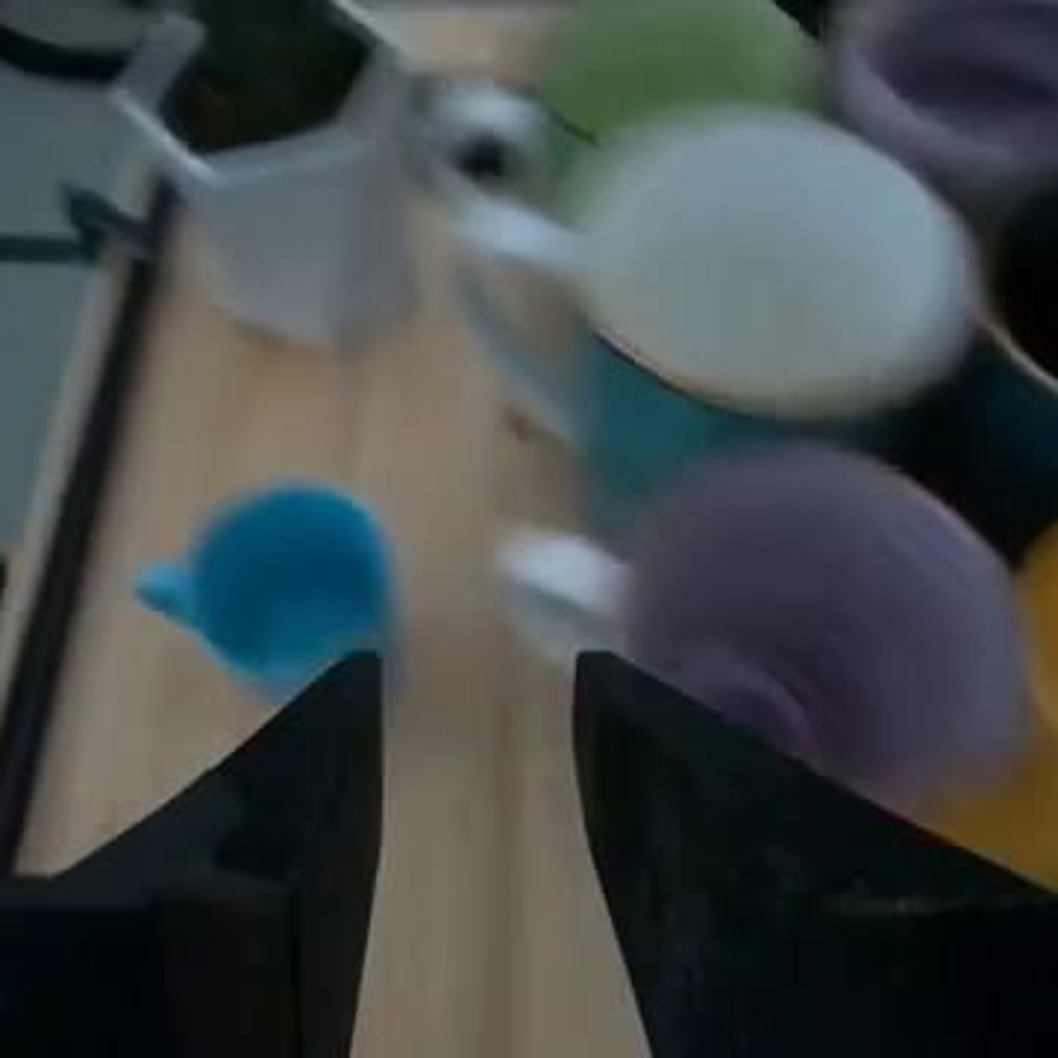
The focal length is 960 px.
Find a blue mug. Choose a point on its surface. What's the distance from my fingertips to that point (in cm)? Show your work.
Where the fingertips would meet: at (495, 704), depth ≈ 11.0 cm
Blue mug: at (277, 589), depth ≈ 42.5 cm
Forward = object depth − fingertip depth = 42.5 − 11.0 = 31.5 cm
Right of the fingertips ≈ -6.8 cm
Down from the fingertips ≈ 0.4 cm
Total distance = √(forward² + right² + down²) = √(31.5² + (-6.8)² + 0.4²) = 32.2 cm
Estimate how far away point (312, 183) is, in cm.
45.1
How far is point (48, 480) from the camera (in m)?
0.522
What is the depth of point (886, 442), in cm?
22.2
